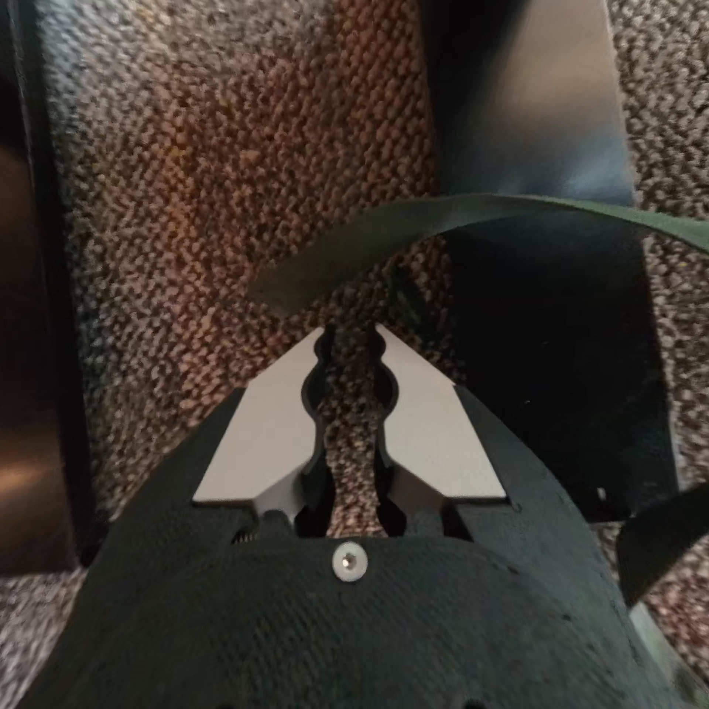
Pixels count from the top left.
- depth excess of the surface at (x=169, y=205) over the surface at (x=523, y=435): 1.7 inches
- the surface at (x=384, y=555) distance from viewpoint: 2.0 inches
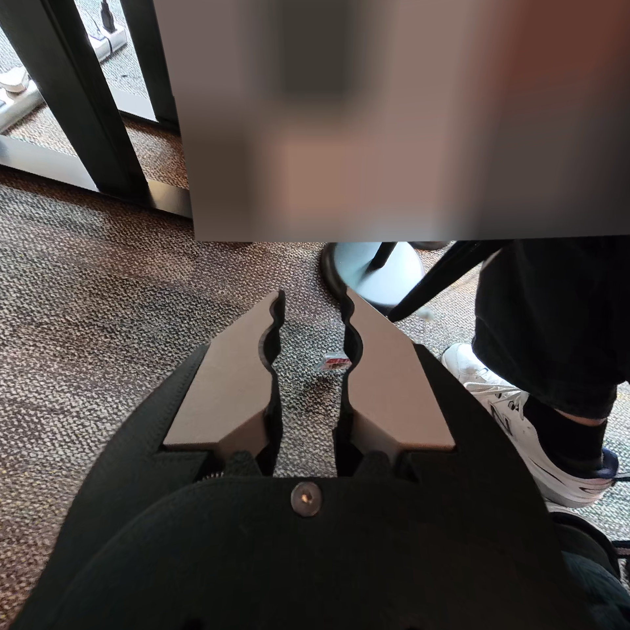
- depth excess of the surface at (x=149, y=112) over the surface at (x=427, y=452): 23.5 inches
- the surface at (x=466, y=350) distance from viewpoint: 20.7 inches
